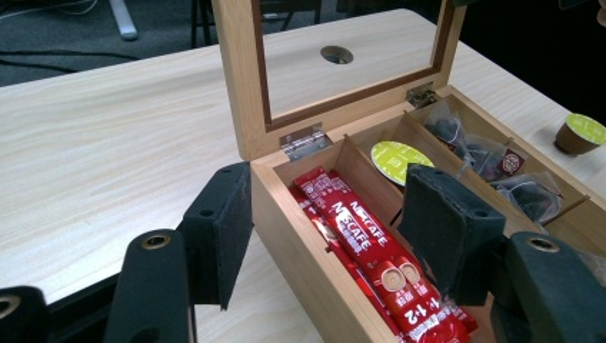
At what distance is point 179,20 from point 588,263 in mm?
1845

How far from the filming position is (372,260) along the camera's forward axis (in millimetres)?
199

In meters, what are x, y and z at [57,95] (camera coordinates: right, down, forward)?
(-0.260, -0.081, 0.326)

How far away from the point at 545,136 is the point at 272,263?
0.396 m

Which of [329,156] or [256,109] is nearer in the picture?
[256,109]

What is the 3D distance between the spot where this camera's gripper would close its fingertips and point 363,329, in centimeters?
8.8

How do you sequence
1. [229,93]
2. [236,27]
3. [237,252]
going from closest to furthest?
[237,252] → [236,27] → [229,93]

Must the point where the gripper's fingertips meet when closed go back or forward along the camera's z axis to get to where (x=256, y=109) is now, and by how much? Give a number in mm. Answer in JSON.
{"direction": "forward", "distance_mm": 87}

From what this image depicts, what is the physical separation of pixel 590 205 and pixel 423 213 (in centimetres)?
24.3

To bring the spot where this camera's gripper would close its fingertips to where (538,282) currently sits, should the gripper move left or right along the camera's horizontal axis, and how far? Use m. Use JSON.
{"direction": "right", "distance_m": 0.032}

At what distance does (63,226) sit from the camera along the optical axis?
0.789 feet

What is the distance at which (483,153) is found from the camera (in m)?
0.270

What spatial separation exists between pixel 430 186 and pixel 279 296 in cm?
17.9

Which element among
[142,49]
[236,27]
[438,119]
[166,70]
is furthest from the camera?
[142,49]

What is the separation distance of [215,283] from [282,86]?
0.546 ft

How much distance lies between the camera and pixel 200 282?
0.075m

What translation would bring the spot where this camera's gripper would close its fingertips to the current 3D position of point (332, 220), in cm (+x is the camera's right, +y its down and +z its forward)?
(1.1, 2.7, 10.5)

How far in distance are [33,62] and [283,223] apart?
158.4 cm

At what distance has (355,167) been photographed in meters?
0.244

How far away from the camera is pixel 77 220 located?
0.804 feet

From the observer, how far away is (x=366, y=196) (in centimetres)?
24.4

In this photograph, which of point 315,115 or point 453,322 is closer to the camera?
point 453,322

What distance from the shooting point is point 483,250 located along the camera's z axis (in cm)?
7.2

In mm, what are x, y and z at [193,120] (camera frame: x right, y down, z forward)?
(-117, -54, 331)

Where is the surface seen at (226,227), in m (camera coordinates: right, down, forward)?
(-0.019, 0.014, 0.077)

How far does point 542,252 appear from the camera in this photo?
2.47 inches

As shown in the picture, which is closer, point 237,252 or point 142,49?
point 237,252
